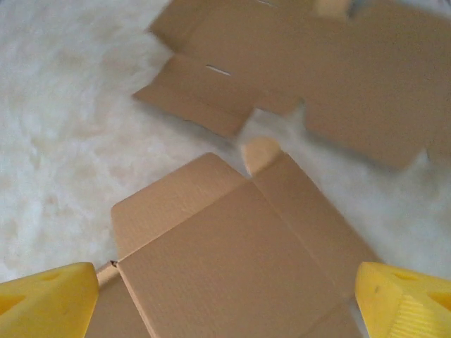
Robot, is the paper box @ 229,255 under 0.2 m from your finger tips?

yes

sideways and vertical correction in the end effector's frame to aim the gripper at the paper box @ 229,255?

right 0.003 m / down 0.107 m

